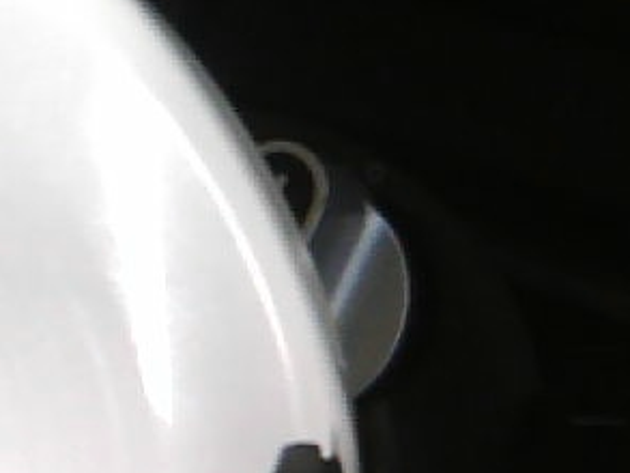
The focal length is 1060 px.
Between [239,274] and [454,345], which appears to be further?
[454,345]

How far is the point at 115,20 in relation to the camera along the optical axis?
0.122 metres

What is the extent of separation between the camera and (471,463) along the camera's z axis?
0.180 m

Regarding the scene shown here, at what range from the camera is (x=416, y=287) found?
0.187 meters

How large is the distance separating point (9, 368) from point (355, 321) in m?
0.057

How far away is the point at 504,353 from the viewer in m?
0.181

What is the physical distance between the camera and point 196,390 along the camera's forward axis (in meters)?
0.125

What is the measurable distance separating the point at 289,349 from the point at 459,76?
8.8 centimetres

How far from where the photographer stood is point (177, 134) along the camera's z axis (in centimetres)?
12.1

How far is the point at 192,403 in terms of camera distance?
0.125 m

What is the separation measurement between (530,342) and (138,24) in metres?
0.092

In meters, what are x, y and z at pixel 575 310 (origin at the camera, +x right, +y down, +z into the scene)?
(0.044, 0.013, 0.178)

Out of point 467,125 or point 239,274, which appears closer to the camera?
point 239,274

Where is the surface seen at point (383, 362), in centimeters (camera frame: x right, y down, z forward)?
(1.1, 2.1, 17.3)

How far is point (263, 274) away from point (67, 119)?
0.031m

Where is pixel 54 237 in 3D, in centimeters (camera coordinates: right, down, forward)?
(-3.2, 0.0, 13.1)

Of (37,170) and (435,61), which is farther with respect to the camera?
(435,61)

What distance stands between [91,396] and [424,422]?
0.071 m

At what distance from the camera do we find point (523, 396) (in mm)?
179

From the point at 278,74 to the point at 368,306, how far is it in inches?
2.11

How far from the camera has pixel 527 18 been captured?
0.614ft
